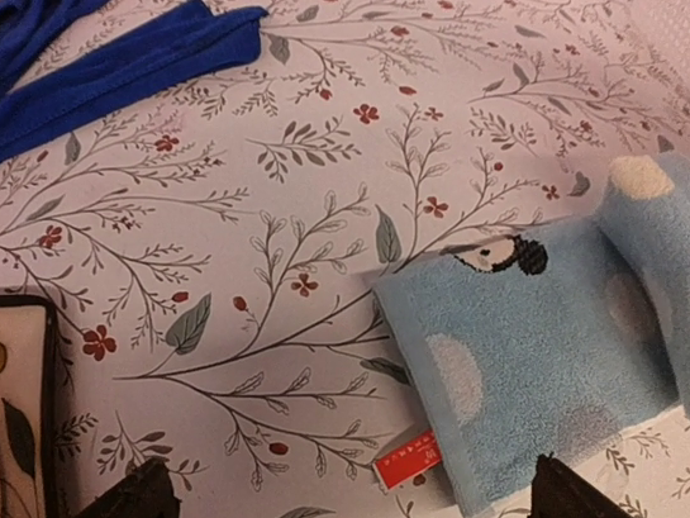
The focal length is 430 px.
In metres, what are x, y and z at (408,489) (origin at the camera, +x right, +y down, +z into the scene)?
(0.028, 0.103, 0.174)

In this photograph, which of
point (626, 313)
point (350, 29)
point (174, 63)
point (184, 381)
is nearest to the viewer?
point (184, 381)

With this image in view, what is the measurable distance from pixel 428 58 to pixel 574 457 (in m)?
0.282

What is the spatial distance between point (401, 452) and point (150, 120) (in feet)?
0.802

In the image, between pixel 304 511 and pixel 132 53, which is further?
pixel 132 53

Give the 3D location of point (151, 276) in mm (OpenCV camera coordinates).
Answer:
(-100, 9, 207)

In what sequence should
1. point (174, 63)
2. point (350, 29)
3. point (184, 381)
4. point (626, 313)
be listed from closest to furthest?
point (184, 381) → point (626, 313) → point (174, 63) → point (350, 29)

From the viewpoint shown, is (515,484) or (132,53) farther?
(132,53)

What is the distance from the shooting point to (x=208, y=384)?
0.187 m

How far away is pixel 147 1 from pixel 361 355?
356 mm

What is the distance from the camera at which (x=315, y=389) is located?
191mm

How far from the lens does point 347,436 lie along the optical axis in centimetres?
18.3

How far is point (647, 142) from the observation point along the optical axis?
29.3 cm

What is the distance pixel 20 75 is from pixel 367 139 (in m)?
0.295

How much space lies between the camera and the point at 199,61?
0.849 ft

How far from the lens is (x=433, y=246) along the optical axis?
0.751 feet

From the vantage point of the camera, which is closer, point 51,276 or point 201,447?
point 201,447

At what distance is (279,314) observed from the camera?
0.205 meters

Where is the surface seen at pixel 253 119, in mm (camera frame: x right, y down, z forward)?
(-57, -87, 258)

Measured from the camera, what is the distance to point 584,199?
255 millimetres

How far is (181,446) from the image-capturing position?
17.3 cm

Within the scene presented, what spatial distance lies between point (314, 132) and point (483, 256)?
0.125m

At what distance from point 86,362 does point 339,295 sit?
0.133 meters
